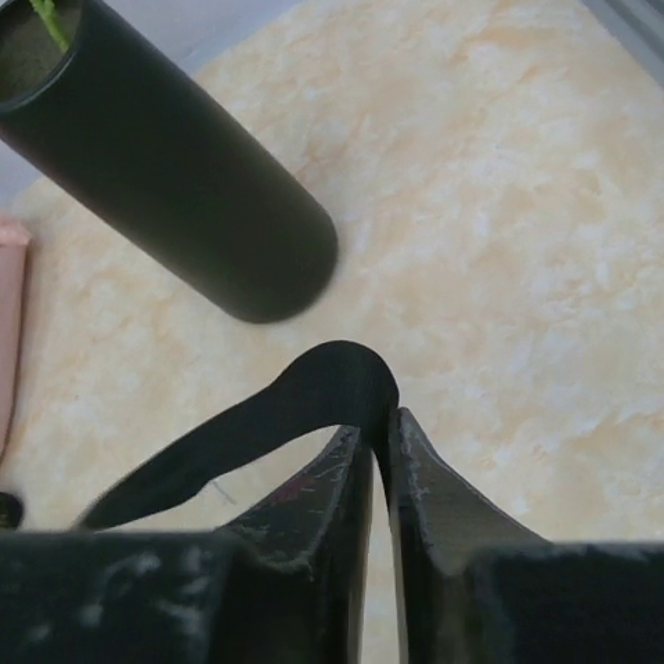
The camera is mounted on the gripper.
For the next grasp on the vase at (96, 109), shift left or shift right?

left

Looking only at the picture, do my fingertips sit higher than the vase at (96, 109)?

no

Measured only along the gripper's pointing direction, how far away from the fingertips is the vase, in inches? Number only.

5.9

